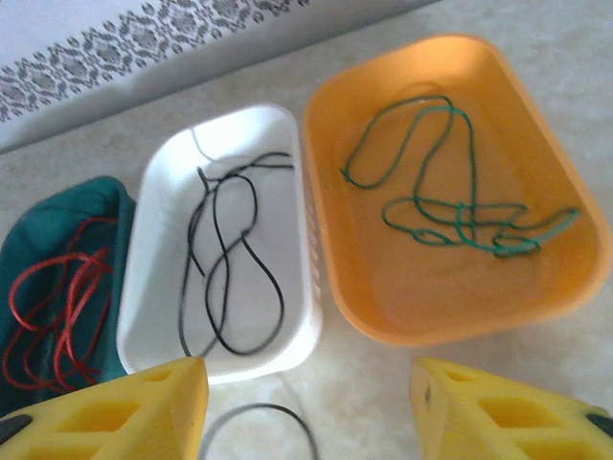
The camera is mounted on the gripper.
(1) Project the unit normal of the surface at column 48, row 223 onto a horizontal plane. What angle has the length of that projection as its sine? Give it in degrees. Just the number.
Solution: 84
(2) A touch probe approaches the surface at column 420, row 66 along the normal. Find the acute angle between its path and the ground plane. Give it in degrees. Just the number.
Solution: 4
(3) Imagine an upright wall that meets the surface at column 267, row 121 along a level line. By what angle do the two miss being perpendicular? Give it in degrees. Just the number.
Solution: 68
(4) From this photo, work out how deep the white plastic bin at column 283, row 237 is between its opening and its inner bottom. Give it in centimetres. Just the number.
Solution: 6
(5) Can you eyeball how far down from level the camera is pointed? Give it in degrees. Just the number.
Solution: 56
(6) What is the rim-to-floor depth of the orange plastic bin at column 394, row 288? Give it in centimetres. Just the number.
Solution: 6
